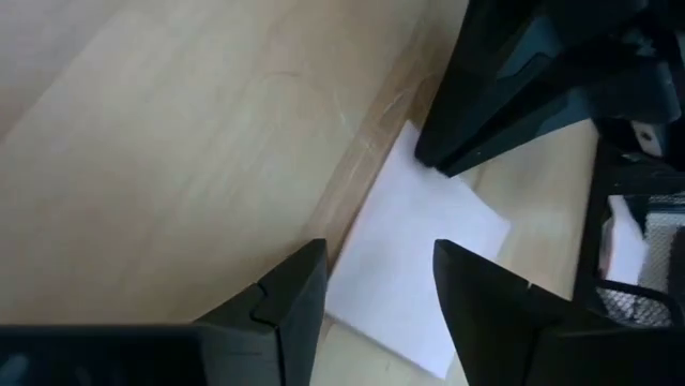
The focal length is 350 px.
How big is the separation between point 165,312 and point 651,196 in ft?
0.86

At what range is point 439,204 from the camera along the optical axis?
0.462ft

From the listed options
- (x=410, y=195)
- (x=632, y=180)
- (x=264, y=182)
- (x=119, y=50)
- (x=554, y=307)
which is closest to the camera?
(x=554, y=307)

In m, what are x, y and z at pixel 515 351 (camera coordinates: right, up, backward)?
(0.031, -0.029, -0.063)

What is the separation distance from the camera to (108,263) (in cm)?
8.7

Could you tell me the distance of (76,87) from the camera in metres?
0.08

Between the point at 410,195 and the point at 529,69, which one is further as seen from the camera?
the point at 410,195

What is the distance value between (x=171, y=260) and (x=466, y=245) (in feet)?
0.37

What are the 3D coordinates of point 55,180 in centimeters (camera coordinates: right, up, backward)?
(-6.8, 0.3, -8.1)

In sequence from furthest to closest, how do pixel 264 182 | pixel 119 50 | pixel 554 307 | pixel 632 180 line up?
pixel 632 180, pixel 264 182, pixel 119 50, pixel 554 307

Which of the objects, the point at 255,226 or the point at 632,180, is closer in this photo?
the point at 255,226

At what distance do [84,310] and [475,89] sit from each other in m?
0.13

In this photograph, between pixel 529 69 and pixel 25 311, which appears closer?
pixel 25 311

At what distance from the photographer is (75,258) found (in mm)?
83

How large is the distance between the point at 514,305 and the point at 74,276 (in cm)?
9.8

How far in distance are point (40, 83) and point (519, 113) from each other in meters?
0.13

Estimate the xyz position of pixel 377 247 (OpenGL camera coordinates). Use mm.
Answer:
(12, -19, -125)

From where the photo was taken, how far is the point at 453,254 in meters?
0.09

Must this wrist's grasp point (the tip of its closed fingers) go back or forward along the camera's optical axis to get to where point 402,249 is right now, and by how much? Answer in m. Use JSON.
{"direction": "forward", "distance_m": 0.022}

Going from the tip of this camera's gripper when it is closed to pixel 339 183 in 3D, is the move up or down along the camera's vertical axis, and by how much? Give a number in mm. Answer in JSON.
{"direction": "up", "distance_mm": 22}

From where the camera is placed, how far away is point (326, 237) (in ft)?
0.39

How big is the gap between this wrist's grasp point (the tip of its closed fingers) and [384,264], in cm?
1.9

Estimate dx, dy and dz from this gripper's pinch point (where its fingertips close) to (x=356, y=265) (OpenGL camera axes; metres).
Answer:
(-0.006, -0.006, -0.011)

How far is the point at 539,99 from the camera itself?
0.12 m

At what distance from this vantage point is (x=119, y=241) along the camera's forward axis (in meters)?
0.09

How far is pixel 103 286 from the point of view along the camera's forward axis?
8.6 centimetres

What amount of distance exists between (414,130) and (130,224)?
100mm
